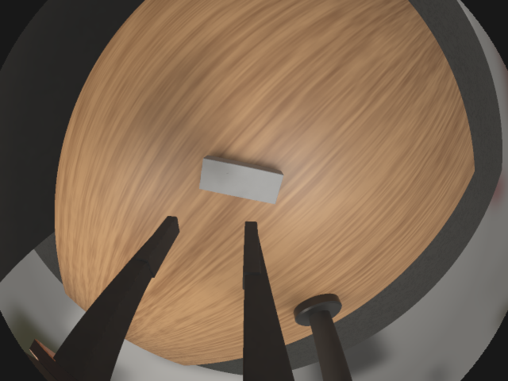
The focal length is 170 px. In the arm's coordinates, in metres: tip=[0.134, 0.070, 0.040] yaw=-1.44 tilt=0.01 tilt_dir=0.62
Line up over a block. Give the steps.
Block: at (240, 179)
Spot straight below the gripper: (225, 188)
Error right in the image: about 0.014 m
Error up in the image: about 0.009 m
Image right, in the arm's axes = (cos(yaw), sin(yaw)) = (cos(-1.44), sin(-1.44)) = (0.130, -0.991)
Image up, in the arm's axes = (-sin(yaw), cos(yaw)) = (0.991, 0.130)
Move = error right * image right + error up * image up = 0.014 * (0.130, -0.991) + 0.009 * (0.991, 0.130) = (0.011, -0.013) m
Goal = tip + move = (0.134, 0.070) + (0.011, -0.013) = (0.145, 0.057) m
Length of the move = sqrt(0.011^2 + (-0.013)^2) = 0.017 m
Already lined up (within 0.02 m)? 0.017 < 0.02, so yes
